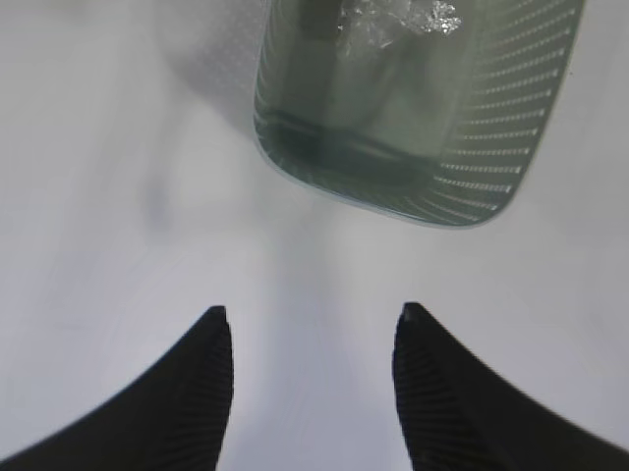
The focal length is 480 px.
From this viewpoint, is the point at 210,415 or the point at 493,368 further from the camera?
the point at 493,368

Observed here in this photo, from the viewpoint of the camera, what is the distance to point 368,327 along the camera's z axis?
341mm

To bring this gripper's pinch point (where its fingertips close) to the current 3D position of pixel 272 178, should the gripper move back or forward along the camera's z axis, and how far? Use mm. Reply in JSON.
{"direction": "forward", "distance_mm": 203}

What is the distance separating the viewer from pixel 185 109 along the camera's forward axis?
1.025 ft

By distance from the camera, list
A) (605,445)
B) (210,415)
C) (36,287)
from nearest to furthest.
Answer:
1. (605,445)
2. (210,415)
3. (36,287)

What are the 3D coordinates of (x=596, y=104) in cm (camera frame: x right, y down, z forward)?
(20.6, -8.3, 35.9)

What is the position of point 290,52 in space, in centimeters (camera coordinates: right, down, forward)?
(-1.7, -10.7, 31.6)

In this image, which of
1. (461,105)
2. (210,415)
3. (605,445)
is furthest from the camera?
(461,105)

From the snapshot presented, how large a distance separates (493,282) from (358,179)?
128 millimetres

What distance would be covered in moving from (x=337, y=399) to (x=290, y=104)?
20.7cm

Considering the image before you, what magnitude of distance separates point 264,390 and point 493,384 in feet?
0.897

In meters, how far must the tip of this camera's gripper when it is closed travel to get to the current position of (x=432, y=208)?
0.191

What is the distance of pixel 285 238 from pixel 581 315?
233mm

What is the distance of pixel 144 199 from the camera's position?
0.311m

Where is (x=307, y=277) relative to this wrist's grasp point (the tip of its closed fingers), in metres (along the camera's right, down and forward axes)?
(-0.005, 0.016, 0.211)

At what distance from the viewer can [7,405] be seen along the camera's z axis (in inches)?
11.92

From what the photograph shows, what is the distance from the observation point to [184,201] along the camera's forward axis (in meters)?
0.316

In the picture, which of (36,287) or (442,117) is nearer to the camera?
(36,287)

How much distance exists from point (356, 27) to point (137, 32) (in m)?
0.138

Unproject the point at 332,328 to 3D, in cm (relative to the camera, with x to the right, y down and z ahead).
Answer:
(1.1, 7.8, 33.7)

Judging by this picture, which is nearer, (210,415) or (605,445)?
(605,445)

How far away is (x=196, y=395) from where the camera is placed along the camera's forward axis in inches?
3.35

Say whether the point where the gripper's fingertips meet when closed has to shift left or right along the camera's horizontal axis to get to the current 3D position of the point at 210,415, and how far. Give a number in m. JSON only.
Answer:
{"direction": "left", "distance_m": 0.020}

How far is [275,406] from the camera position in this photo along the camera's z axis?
1.093 feet

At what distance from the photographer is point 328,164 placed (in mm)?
326

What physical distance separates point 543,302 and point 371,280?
134 mm

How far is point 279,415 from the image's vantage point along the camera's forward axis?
33.4 cm
